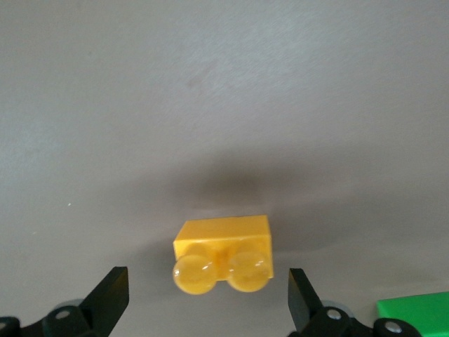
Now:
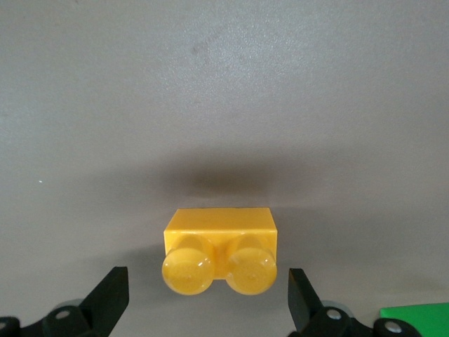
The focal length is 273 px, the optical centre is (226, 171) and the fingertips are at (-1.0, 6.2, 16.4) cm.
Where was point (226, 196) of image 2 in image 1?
[228, 206]
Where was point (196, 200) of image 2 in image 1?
[201, 212]
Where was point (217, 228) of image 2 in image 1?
[219, 236]
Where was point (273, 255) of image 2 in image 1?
[267, 257]
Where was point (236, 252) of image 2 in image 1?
[235, 256]
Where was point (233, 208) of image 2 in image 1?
[234, 217]
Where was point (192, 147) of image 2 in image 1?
[195, 165]
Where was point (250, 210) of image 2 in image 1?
[248, 218]
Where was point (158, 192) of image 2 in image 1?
[167, 206]
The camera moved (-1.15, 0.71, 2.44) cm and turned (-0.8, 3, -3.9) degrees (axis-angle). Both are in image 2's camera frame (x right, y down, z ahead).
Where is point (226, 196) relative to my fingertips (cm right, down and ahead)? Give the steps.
Match in image 1: (228, 206)
Lens distortion: small
Without the rotation = (228, 206) rotated by (0.8, -3, 3.9) degrees = (211, 202)
Disparity in x = 211 − 226 = -15 px
Pixels from centre = 211 − 226 = -15 px
Depth = (focal length × move right − pixels from centre × move ahead) ÷ disparity = (273 × (-1.15) − (-15) × 2.44) ÷ (-15) = (-313.95 − (-36.6)) ÷ (-15) = -277.35 ÷ (-15) = 18.5 cm
Right of the camera = (x − centre x) × depth ÷ focal length = (226 − 226) × 18.5 ÷ 273 = 0.0 cm
Down from the camera = (y − centre y) × depth ÷ focal length = (196 − 171) × 18.5 ÷ 273 = 1.7 cm
From the fingertips = (right, down, depth) − fingertips = (0.0, 1.7, 18.5) − (-1.0, 6.2, 16.4) = (1.0, -4.5, 2.1) cm
Between the fingers? no
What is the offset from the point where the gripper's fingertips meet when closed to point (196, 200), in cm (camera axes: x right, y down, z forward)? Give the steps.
Match in image 1: (201, 212)
Lens distortion: small
Without the rotation = (201, 212) rotated by (0.8, -3, 3.9) degrees = (184, 206)
Disparity in x = 184 − 196 = -12 px
Pixels from centre = 184 − 226 = -42 px
Depth = (focal length × move right − pixels from centre × move ahead) ÷ disparity = (273 × (-1.15) − (-42) × 2.44) ÷ (-12) = (-313.95 − (-102.48)) ÷ (-12) = -211.47 ÷ (-12) = 17.6 cm
Right of the camera = (x − centre x) × depth ÷ focal length = (196 − 226) × 17.6 ÷ 273 = -1.9 cm
Down from the camera = (y − centre y) × depth ÷ focal length = (200 − 171) × 17.6 ÷ 273 = 1.9 cm
From the fingertips = (right, down, depth) − fingertips = (-1.9, 1.9, 17.6) − (-1.0, 6.2, 16.4) = (-0.9, -4.3, 1.2) cm
Between the fingers? no
